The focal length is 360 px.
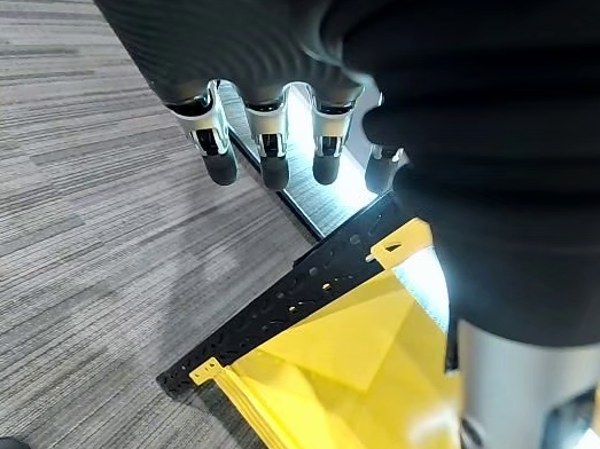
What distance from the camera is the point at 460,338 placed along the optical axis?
0.070 meters

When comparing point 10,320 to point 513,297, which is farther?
point 10,320

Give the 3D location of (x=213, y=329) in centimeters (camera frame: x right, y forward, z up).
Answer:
(-17.4, 69.7, -21.2)

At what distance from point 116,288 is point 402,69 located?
687mm

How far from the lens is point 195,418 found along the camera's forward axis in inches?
22.83

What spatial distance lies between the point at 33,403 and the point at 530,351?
63.5cm

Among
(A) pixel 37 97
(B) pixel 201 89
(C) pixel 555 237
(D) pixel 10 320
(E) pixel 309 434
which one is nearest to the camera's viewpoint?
(C) pixel 555 237

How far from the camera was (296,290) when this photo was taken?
342 mm

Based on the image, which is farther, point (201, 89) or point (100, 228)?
point (100, 228)

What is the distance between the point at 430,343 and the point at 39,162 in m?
0.867

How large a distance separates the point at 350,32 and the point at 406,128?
0.019 meters

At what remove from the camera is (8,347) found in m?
0.499

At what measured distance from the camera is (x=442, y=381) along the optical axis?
2.300 feet

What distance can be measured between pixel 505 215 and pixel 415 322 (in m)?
0.779

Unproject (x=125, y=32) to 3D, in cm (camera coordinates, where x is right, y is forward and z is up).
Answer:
(-4.0, 8.6, 4.3)

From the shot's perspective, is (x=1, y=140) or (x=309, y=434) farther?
(x=1, y=140)

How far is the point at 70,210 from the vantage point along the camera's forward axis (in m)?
0.669

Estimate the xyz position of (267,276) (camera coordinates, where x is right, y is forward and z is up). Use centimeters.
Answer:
(-7.9, 85.7, -12.9)

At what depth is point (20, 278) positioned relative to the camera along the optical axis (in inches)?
21.97

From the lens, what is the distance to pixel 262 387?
0.457 metres

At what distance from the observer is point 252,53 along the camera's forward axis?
8.8 cm

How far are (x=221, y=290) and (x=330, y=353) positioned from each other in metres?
0.301

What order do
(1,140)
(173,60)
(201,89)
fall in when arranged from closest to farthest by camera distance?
1. (173,60)
2. (201,89)
3. (1,140)
